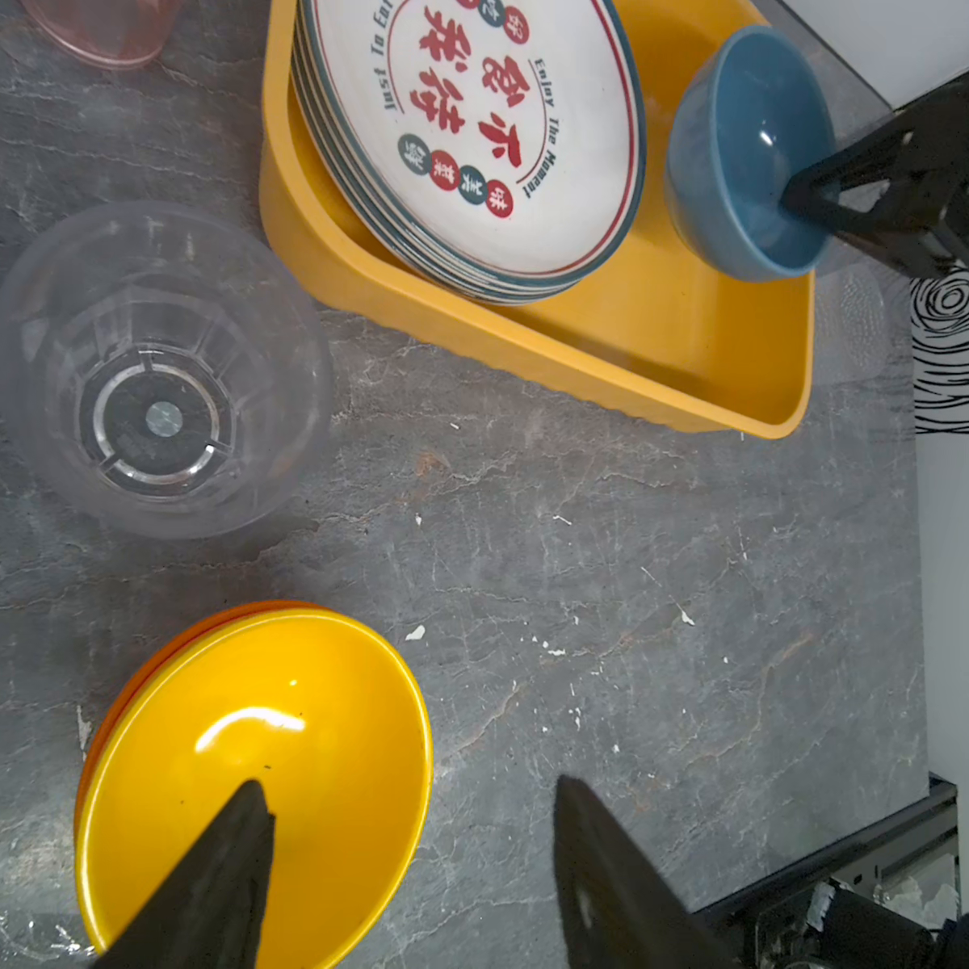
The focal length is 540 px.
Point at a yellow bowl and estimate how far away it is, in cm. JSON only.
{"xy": [288, 701], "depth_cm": 21.5}
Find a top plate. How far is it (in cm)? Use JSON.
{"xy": [482, 98], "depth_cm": 27.7}
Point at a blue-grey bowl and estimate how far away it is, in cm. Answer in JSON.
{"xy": [752, 123], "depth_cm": 31.1}
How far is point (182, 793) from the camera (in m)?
0.197
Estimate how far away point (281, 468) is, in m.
0.246
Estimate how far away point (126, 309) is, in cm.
21.7
